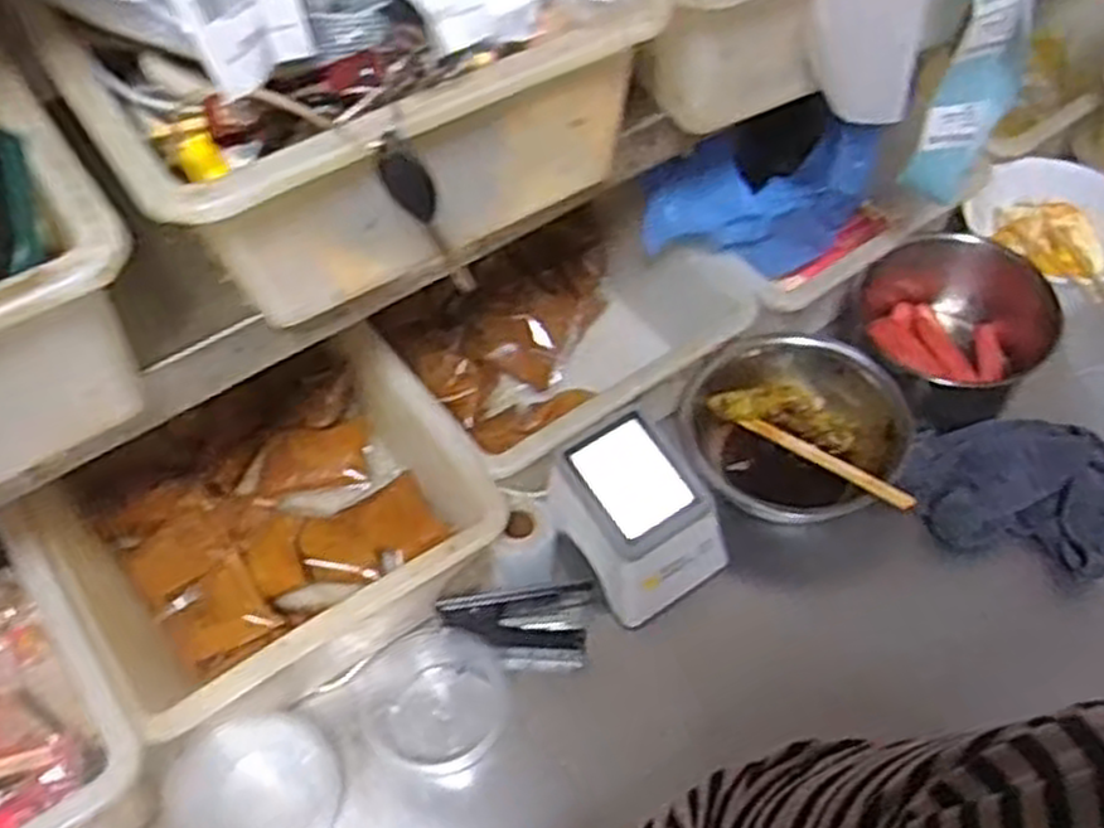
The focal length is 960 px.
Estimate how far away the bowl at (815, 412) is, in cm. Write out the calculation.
Opposite edges: (677, 422), (913, 422)
True span: about 20.1 cm
Apparent span = 913 - 677 = 236 px
Depth = focal length * true span / apparent span = 960 * 20.1 / 236 = 81.8 cm
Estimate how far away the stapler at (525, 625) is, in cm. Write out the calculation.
Opposite edges: (436, 617), (596, 601)
True span: about 12.2 cm
Apparent span = sqrt((596 - 436)^2 + (617 - 601)^2) = 161 px
Depth = focal length * true span / apparent span = 960 * 12.2 / 161 = 72.7 cm
